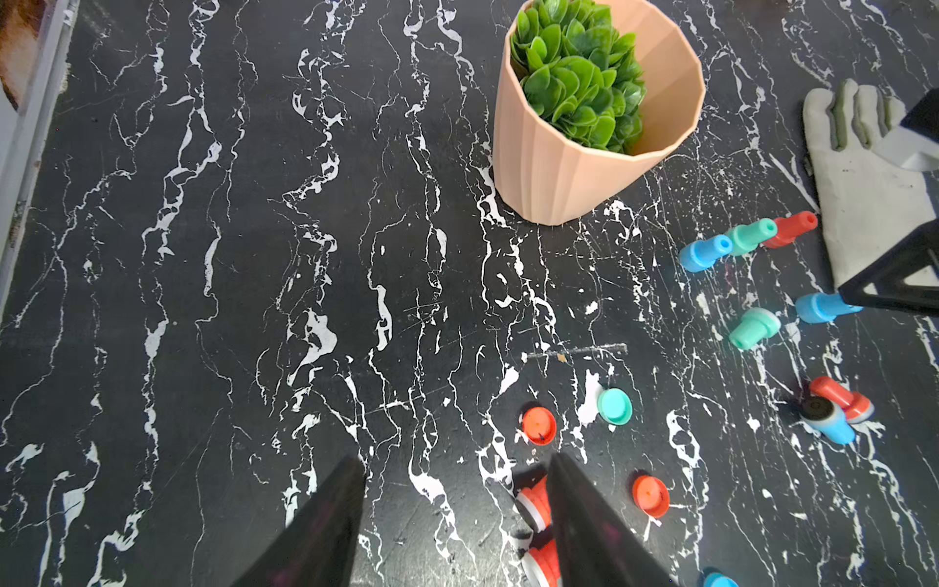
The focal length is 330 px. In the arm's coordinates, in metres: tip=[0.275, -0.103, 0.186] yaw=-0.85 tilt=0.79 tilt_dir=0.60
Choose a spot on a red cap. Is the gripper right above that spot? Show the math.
Red cap: at (539, 426)
Spot straight below the gripper: (433, 426)
Error right in the image ≈ 0.086 m
Error up in the image ≈ -0.001 m
Image right, in the arm's axes = (cos(yaw), sin(yaw)) = (cos(-0.85), sin(-0.85)) = (0.660, -0.751)
Image up, in the arm's axes = (-sin(yaw), cos(yaw)) = (0.751, 0.660)
Move = error right × image right + error up × image up = 0.086 × (0.660, -0.751) + (-0.001) × (0.751, 0.660) = (0.056, -0.065) m
New position = tip + move = (0.275, -0.103) + (0.056, -0.065) = (0.331, -0.168) m
Distance to move = √(0.056² + (-0.065)²) = 0.086 m
Lined up (within 0.02 m)? 0.086 ≥ 0.02, so no
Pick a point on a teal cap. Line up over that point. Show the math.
Teal cap: at (614, 406)
Spot straight below the gripper: (433, 426)
Error right in the image ≈ 0.149 m
Error up in the image ≈ 0.013 m
Image right, in the arm's axes = (cos(yaw), sin(yaw)) = (cos(-0.85), sin(-0.85)) = (0.660, -0.751)
Image up, in the arm's axes = (-sin(yaw), cos(yaw)) = (0.751, 0.660)
Move = error right × image right + error up × image up = 0.149 × (0.660, -0.751) + 0.013 × (0.751, 0.660) = (0.108, -0.103) m
New position = tip + move = (0.275, -0.103) + (0.108, -0.103) = (0.383, -0.206) m
Distance to move = √(0.108² + (-0.103)²) = 0.149 m
Already lined up (within 0.02 m)? 0.149 ≥ 0.02, so no
